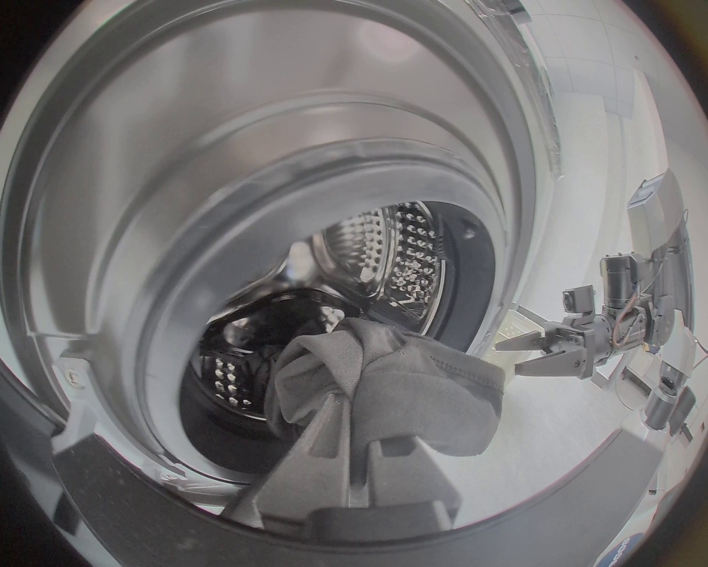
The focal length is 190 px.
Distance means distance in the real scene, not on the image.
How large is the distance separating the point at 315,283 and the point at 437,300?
0.246 meters

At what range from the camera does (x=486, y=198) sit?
101 millimetres

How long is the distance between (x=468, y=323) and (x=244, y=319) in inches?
15.38

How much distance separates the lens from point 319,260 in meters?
0.394

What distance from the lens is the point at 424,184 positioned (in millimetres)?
71

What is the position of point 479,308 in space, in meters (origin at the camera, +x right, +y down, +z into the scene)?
(0.145, 0.029, 0.194)

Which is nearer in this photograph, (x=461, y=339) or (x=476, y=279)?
(x=476, y=279)

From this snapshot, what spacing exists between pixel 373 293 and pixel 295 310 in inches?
7.78

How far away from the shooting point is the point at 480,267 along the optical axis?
162 mm

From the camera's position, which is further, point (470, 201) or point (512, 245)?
point (512, 245)

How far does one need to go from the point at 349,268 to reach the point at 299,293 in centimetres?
12.9

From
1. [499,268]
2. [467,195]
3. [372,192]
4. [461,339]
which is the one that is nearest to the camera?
[372,192]

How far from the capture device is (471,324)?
0.691 feet

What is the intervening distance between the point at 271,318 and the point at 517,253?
1.399ft

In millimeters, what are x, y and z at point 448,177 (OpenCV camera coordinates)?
(44, -49, 75)

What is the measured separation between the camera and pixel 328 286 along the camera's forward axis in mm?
422

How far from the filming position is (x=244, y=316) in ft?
1.143

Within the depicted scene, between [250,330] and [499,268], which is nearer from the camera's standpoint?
[499,268]

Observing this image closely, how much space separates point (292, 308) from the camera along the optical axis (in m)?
0.385

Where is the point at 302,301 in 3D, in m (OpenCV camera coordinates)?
(-0.105, 0.037, 0.390)

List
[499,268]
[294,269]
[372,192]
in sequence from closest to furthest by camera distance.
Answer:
[372,192] < [499,268] < [294,269]

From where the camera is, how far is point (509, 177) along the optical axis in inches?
4.40

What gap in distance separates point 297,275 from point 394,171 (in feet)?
1.102
